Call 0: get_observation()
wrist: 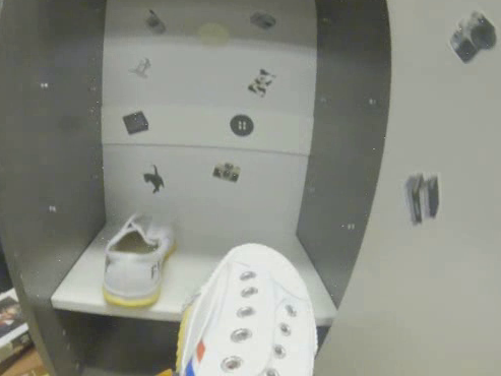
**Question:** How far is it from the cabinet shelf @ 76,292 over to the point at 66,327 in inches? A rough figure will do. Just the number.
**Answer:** 3

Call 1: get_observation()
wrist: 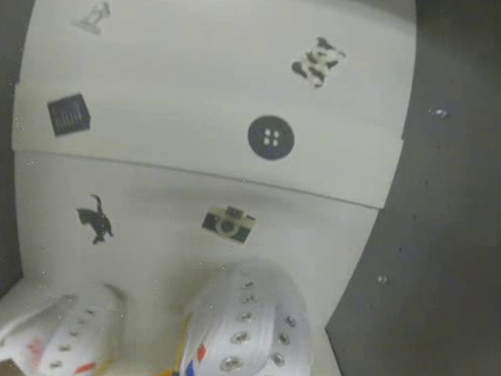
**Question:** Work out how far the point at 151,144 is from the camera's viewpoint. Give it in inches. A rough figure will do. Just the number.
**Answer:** 10

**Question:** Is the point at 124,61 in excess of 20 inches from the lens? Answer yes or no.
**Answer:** No.

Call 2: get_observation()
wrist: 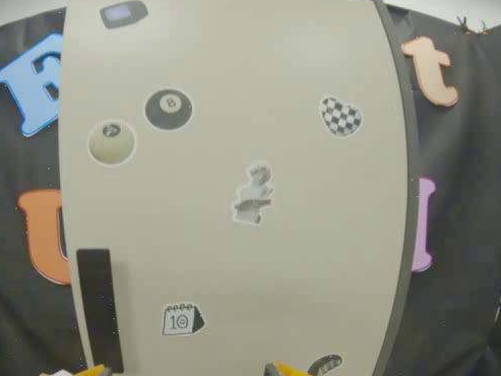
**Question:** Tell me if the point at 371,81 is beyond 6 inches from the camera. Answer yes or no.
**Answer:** Yes.

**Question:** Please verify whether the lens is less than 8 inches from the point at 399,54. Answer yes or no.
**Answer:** No.

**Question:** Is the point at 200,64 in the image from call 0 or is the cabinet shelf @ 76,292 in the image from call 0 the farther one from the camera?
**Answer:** point at 200,64 in the image from call 0

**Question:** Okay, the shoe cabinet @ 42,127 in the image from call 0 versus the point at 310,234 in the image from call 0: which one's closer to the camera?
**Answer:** shoe cabinet @ 42,127 in the image from call 0

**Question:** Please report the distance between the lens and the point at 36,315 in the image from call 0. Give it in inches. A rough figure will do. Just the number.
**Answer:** 11

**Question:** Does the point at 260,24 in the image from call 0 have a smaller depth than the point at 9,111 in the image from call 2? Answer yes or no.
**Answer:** Yes.

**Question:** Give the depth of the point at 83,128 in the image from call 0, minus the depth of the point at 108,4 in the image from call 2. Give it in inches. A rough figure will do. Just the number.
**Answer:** 7

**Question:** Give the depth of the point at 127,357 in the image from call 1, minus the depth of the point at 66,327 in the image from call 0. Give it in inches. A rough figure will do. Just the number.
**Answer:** -5

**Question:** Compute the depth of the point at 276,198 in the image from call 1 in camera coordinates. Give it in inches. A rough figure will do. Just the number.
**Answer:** 11

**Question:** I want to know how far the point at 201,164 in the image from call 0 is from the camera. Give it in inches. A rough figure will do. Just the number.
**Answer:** 21

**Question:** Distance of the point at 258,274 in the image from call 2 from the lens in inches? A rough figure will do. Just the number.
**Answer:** 11

